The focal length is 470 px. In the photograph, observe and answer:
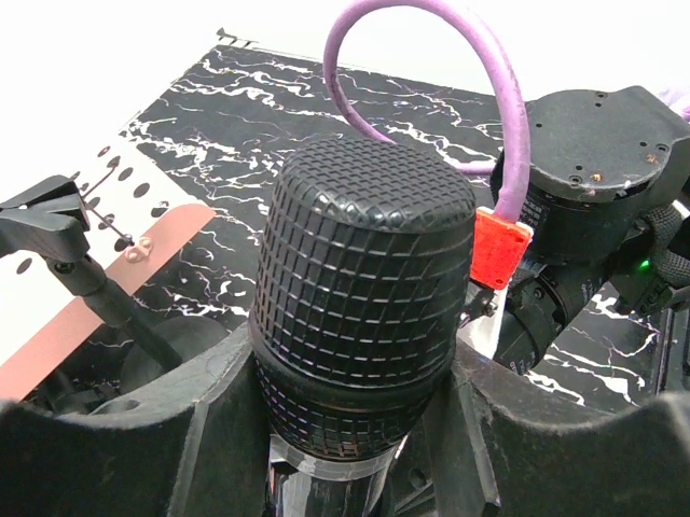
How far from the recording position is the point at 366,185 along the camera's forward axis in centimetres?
8.0

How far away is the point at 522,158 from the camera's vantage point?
12.3 cm

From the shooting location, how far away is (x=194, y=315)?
0.471 m

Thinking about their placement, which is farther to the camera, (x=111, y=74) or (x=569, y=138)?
(x=111, y=74)

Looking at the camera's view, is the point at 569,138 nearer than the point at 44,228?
Yes

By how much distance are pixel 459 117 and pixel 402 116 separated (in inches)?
2.91

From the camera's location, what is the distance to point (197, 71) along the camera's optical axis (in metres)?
0.743

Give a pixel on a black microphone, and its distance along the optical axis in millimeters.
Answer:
(366,292), 78 millimeters

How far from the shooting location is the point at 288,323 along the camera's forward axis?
0.085m

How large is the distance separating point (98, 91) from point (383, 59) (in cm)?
41.7

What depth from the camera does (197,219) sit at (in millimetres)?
381

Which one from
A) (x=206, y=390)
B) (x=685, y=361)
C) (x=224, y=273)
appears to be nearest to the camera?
(x=206, y=390)

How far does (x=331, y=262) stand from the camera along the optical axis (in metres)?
0.077

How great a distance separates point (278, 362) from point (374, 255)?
0.031m

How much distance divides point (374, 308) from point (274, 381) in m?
0.026

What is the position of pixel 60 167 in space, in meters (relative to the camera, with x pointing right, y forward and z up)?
(-0.386, 0.639, 0.124)

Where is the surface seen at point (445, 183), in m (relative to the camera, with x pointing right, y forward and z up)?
(0.019, 0.086, 0.014)

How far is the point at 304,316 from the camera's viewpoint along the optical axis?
83 mm
